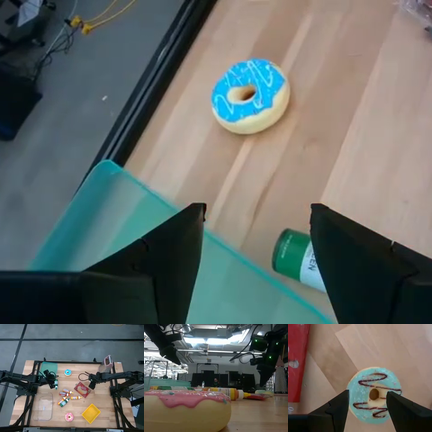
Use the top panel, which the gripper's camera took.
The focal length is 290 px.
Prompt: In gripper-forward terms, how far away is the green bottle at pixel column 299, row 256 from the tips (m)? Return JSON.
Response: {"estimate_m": 0.073}

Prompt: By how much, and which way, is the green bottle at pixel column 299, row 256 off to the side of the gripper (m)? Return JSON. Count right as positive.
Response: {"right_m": 0.039}

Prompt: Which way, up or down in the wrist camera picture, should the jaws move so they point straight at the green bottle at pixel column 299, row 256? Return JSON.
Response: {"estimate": "down"}

